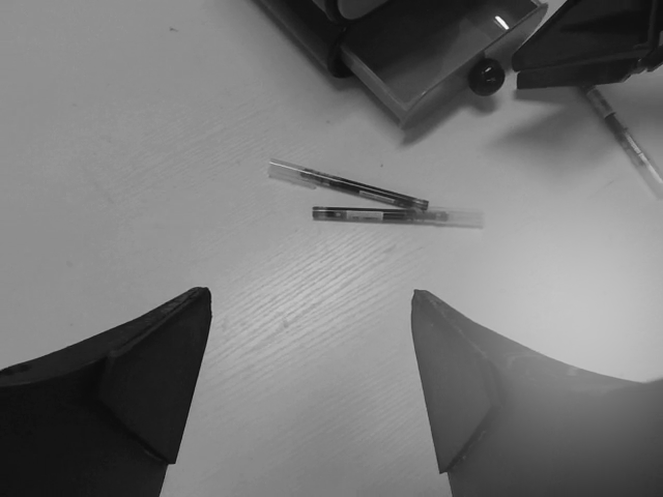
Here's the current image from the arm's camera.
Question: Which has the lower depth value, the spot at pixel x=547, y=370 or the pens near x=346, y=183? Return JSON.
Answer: {"estimate": "spot at pixel x=547, y=370"}

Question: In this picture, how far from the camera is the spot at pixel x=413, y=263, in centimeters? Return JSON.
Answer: {"estimate_cm": 33.0}

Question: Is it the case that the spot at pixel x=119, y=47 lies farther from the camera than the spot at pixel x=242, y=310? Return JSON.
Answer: {"estimate": true}

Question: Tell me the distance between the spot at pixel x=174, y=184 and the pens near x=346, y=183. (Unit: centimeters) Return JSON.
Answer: {"estimate_cm": 15.2}

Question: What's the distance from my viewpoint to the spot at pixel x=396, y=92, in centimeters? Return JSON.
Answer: {"estimate_cm": 37.0}

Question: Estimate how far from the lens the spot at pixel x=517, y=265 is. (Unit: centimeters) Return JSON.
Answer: {"estimate_cm": 32.7}

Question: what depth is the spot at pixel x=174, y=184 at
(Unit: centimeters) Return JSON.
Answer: {"estimate_cm": 36.0}

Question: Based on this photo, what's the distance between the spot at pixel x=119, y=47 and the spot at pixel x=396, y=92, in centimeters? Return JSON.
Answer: {"estimate_cm": 28.6}

